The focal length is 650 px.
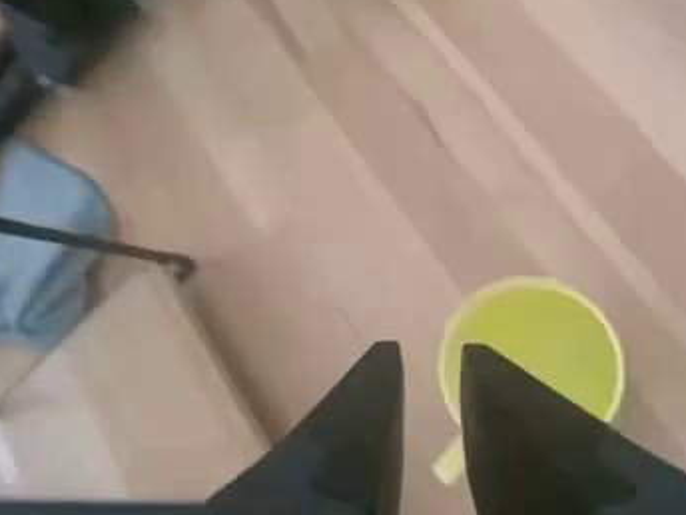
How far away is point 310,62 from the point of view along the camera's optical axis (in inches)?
18.61

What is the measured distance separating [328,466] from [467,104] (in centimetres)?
37.9

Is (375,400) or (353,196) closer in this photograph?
(375,400)

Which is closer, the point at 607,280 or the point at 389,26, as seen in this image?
the point at 607,280

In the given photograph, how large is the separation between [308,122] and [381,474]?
1.364 ft

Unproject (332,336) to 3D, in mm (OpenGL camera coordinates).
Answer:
(-7, -54, -438)

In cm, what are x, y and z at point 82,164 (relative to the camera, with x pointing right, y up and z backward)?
(-22.1, 7.9, -56.0)

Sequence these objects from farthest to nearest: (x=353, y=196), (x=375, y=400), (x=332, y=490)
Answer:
(x=353, y=196), (x=375, y=400), (x=332, y=490)

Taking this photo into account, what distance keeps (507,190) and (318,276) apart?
140 mm

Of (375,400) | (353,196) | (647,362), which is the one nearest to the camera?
(375,400)

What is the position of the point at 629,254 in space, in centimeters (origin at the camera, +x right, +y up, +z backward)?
(16.3, 0.2, -36.3)

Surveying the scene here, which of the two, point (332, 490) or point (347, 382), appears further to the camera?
point (347, 382)

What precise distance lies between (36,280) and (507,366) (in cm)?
49.7

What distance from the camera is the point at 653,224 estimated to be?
1.180 feet

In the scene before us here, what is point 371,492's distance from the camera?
6.1 centimetres

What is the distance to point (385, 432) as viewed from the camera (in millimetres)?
74

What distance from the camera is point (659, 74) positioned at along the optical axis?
368 millimetres

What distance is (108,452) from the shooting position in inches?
18.06

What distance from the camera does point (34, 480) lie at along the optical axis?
19.08 inches

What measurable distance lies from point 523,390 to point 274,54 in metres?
0.440

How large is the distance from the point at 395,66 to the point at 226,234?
0.564 ft

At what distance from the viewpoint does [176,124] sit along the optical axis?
0.520 meters

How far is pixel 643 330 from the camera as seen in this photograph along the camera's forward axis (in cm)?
35.5
